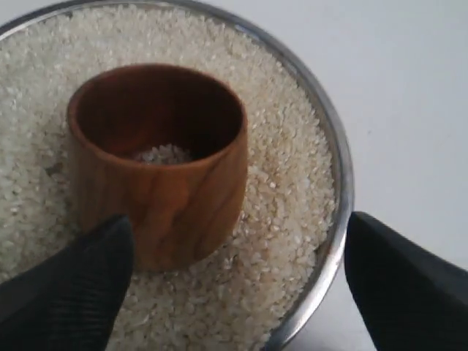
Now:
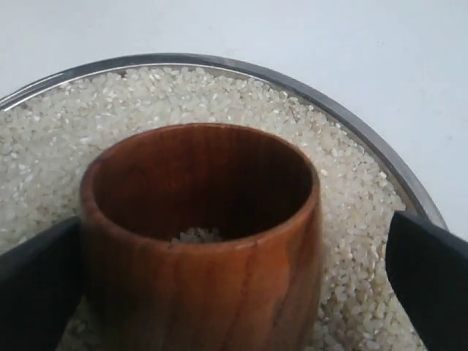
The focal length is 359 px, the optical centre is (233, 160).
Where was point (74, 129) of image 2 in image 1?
[41, 55]
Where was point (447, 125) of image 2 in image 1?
[331, 27]
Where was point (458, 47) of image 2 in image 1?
out of view
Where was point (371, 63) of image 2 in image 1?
out of view
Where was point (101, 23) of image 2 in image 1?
out of view
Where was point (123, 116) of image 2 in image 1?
[80, 41]
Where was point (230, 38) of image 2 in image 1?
out of view
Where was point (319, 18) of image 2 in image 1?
out of view
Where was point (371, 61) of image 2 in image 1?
out of view
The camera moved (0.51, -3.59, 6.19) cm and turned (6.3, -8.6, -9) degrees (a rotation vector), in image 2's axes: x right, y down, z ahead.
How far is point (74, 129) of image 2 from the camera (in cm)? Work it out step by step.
Same point in image 1: (41, 55)
Lens distortion: small
Corrected for the turn = (41, 55) rotated by (-6.3, 8.6, 9) degrees = (123, 80)
Shift in x = 123 - 74 = 49 px
Pixels from centre = 123 - 233 = -110 px
Depth = (focal length × move right - pixels from centre × move ahead) / shift = (359 × 0.51 - (-110) × 6.19) / 49 = (183.09 - (-680.9)) / 49 = 863.99 / 49 = 17.6 cm
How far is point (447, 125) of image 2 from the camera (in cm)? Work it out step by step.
Same point in image 1: (331, 27)
Lens distortion: small
Corrected for the turn = (331, 27) rotated by (-6.3, 8.6, 9) degrees = (405, 85)
Shift in x = 405 - 447 = -42 px
Pixels from centre = 405 - 233 = 172 px
Depth = (focal length × move right - pixels from centre × move ahead) / shift = (359 × 0.51 - 172 × 6.19) / (-42) = (183.09 - 1064.68) / (-42) = -881.59 / (-42) = 21.0 cm
